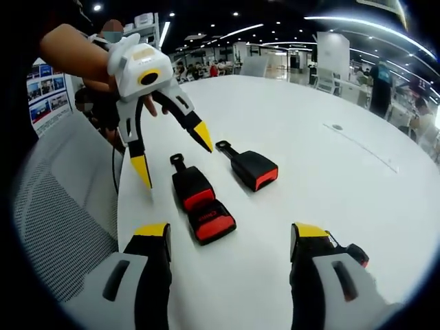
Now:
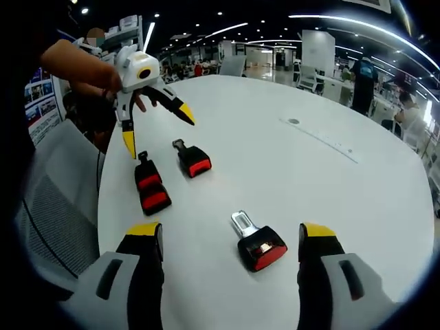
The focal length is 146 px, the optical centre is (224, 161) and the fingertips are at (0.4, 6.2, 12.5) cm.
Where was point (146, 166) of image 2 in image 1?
[187, 173]
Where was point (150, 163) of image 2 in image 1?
[193, 169]
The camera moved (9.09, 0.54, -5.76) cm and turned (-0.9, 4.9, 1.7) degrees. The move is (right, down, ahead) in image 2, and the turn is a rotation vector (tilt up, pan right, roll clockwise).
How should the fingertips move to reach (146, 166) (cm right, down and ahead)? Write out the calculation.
In image 1: (187, 173)
Lens distortion: too large to triangulate
Depth ~ 27.8 cm
Right of the camera ~ -16.6 cm
Down from the camera ~ 1.1 cm
From the fingertips = (right, down, depth) - fingertips = (-16.6, 1.1, 27.8) - (0.4, 6.2, 12.5) = (-17.0, -5.1, 15.3) cm
Between the fingers? no
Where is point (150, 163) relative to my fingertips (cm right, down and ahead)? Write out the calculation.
In image 1: (193, 169)
Lens distortion: too large to triangulate
Depth ~ 28.6 cm
Right of the camera ~ -15.8 cm
Down from the camera ~ 0.3 cm
From the fingertips = (right, down, depth) - fingertips = (-15.8, 0.3, 28.6) - (0.4, 6.2, 12.5) = (-16.2, -5.9, 16.1) cm
Between the fingers? no
